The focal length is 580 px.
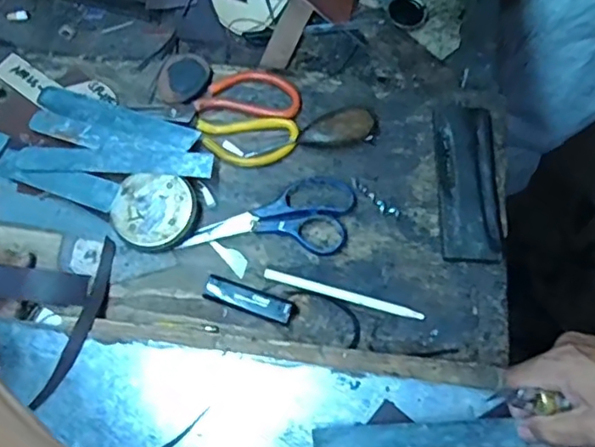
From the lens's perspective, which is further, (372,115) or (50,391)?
(372,115)

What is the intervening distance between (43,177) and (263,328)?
0.811 ft

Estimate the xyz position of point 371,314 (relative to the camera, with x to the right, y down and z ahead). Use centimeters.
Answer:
(6.5, 8.0, 51.2)

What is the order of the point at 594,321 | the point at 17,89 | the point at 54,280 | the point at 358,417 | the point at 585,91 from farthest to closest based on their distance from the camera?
the point at 594,321 > the point at 585,91 > the point at 17,89 > the point at 54,280 > the point at 358,417

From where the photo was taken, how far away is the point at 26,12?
24.18 inches

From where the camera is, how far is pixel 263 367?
18.76 inches

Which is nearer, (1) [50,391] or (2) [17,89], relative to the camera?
(1) [50,391]

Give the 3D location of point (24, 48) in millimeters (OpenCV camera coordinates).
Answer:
(-287, -183, 598)

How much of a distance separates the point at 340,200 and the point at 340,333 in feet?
0.400

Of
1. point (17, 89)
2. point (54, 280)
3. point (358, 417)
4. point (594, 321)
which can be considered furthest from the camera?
point (594, 321)

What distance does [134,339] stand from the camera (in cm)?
48.6

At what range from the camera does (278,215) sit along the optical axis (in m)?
0.531

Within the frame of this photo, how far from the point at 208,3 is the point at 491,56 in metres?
0.307

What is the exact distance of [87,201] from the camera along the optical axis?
0.524m

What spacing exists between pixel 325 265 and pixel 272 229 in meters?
0.058

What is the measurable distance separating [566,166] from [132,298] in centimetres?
128.9

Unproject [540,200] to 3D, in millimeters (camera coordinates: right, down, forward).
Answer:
(610, -59, 1466)

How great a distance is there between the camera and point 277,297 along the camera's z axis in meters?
0.518

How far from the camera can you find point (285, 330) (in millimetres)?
514

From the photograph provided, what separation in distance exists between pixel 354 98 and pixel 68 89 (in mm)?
285

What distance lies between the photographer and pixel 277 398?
1.545 feet

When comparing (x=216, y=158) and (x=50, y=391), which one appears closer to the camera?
(x=50, y=391)

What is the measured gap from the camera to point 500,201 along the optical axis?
1.792ft
